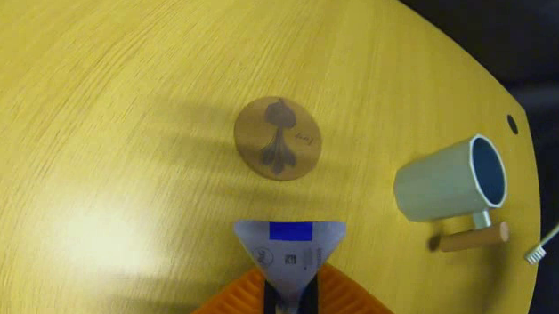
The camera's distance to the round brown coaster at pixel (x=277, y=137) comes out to 0.256 metres.
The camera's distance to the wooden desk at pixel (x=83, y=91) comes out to 0.197 metres.
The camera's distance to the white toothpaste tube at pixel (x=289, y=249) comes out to 0.120 metres.
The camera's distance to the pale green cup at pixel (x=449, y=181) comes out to 0.218 metres.
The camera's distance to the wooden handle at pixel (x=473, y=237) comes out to 0.225 metres.
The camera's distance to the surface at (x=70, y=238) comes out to 0.160 metres.
